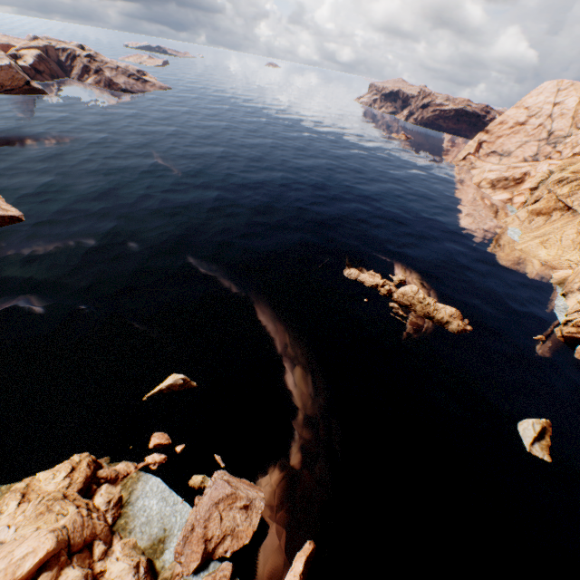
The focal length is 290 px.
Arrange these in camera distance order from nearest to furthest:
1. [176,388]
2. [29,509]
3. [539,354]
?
1. [29,509]
2. [176,388]
3. [539,354]

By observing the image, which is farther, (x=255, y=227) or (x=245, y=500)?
(x=255, y=227)

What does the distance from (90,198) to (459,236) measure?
223ft

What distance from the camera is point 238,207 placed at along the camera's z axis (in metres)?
53.5

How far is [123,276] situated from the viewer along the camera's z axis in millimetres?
35406

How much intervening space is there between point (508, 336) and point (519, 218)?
42.1m

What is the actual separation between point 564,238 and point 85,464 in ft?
252

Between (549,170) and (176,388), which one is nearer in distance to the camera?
(176,388)

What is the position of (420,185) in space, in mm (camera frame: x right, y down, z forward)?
(35786, -28604, 79250)

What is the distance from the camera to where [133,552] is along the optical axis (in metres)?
16.6

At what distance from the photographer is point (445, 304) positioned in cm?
4084

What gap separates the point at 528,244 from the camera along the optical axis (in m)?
57.2

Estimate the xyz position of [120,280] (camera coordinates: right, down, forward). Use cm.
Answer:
(-2042, -114, 3484)

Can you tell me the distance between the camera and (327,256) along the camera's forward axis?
149 ft

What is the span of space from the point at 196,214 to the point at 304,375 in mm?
34446

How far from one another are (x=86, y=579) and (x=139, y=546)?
4.05 m

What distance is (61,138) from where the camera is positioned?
66250 mm

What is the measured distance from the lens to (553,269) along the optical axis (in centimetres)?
5344

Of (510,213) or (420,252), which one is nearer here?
(420,252)

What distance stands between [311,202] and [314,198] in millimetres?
2646

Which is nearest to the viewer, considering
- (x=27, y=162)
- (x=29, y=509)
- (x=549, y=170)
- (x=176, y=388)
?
(x=29, y=509)

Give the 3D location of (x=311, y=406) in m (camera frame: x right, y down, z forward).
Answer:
(1.94, 10.60, 26.39)

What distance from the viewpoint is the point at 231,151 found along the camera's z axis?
7694 cm
